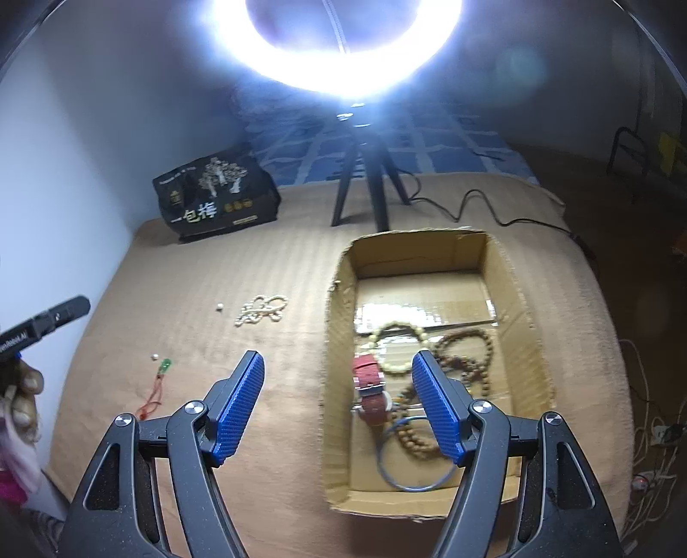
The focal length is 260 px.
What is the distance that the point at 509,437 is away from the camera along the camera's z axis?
55mm

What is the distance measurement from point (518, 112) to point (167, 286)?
1.805m

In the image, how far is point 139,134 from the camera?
20.38 inches

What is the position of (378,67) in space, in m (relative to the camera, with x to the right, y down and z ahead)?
(0.041, -0.221, 0.198)

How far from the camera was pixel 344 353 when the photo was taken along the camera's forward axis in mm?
240

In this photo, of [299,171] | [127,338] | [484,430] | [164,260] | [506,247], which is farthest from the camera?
[299,171]

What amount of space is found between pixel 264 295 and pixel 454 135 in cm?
66.5

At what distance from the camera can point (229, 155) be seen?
0.377m

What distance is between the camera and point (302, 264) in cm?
37.5

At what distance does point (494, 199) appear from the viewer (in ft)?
1.247

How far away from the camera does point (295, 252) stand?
393 millimetres

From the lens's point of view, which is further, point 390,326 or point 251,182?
point 251,182

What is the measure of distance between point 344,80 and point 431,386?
0.289 metres

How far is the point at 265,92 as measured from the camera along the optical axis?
815mm

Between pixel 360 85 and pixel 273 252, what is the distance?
27.3cm

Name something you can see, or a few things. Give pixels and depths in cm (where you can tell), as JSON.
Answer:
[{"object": "cardboard box", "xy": [522, 311], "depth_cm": 19.6}, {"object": "blue bangle", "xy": [414, 459]}, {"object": "black bag", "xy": [214, 193], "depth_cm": 42.1}, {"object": "red-strap watch", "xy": [370, 381], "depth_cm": 18.7}, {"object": "ring light", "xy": [343, 51]}, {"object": "pale bead bracelet", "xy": [396, 345]}]

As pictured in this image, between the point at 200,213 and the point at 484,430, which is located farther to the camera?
the point at 200,213

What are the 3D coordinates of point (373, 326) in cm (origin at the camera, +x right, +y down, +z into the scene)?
(3.8, 4.4, 27.7)
